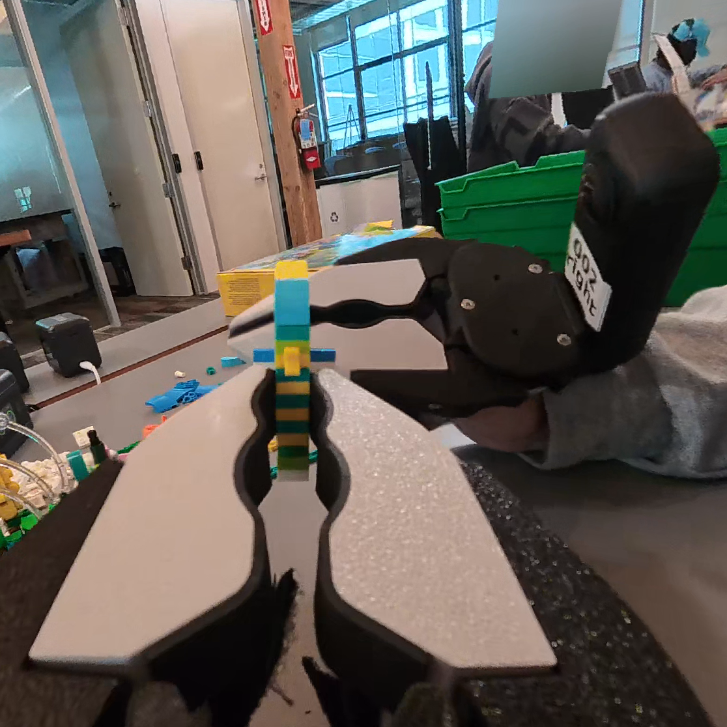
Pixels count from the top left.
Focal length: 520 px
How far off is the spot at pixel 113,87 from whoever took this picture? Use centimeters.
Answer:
Roughly 441.3 cm
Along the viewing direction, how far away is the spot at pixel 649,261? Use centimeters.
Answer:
Roughly 20.1 cm
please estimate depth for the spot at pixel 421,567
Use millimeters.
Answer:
Roughly 75 mm
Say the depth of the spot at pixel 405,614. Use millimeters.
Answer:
Roughly 67 mm
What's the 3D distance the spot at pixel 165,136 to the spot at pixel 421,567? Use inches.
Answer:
Roughly 197.1 in
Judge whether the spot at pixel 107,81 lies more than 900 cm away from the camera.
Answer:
No
